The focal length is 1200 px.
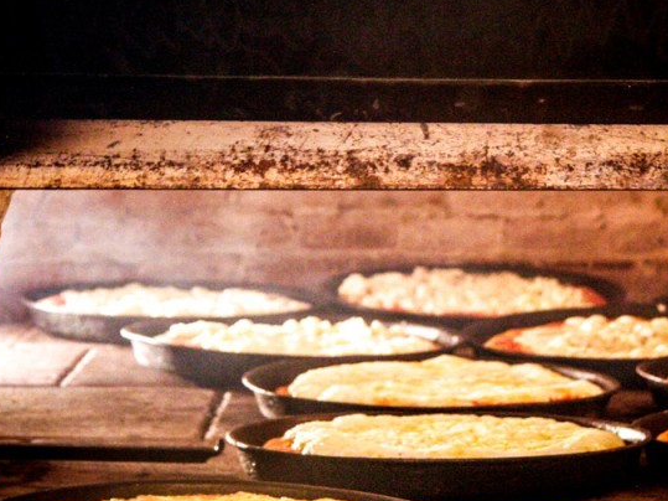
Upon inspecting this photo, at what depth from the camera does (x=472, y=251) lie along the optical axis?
18.9 ft

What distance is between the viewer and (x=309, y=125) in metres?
2.58

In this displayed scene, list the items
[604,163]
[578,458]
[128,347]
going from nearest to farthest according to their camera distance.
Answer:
[604,163] < [578,458] < [128,347]

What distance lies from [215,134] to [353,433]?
109 cm

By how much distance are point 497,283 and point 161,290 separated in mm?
1545

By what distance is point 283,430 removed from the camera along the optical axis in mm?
3488

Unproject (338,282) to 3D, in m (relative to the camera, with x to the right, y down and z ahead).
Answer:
(0.02, 0.15, 5.61)

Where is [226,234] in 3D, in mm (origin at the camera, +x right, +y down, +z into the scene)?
(-511, -74, 5769)

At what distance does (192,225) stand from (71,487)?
286 cm

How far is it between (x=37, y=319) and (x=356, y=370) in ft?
6.29

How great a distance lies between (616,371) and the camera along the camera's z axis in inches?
166

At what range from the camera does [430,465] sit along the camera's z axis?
3030 millimetres

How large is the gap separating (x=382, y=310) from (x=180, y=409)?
125 cm

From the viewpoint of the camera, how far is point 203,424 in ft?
13.0

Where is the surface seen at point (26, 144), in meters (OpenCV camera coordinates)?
(-0.65, -0.22, 2.59)

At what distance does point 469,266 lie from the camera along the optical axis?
5742 mm

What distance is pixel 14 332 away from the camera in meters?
5.54

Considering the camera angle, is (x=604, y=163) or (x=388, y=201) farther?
(x=388, y=201)

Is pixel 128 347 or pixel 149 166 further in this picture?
pixel 128 347

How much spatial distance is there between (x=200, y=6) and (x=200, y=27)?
0.15 feet

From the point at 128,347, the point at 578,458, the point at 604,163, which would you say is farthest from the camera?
the point at 128,347

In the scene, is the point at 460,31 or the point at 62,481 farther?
the point at 62,481

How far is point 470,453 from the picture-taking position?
314cm
